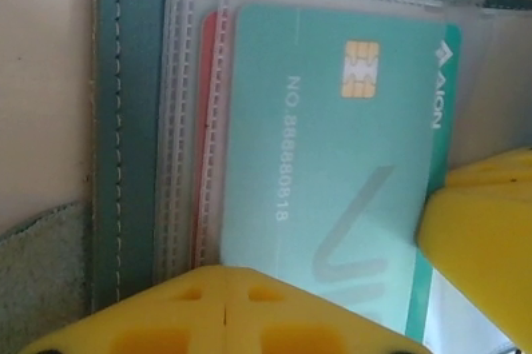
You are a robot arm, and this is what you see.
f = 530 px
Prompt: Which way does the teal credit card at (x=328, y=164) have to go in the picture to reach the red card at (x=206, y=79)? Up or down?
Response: up

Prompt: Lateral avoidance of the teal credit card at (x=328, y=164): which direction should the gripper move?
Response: left

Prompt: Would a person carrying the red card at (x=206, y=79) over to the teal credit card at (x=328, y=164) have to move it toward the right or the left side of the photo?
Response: right

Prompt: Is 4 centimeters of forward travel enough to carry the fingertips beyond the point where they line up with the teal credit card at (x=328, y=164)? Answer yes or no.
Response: yes

